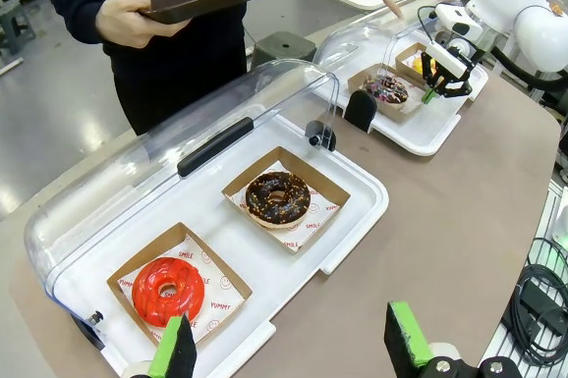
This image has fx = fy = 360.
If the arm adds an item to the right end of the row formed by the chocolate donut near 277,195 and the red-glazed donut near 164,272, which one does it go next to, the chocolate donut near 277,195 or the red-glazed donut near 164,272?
the chocolate donut

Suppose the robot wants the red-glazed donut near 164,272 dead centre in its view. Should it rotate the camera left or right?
left

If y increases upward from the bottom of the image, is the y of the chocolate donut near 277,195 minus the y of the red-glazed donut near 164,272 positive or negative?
positive

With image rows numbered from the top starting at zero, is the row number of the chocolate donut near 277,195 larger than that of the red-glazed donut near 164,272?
no

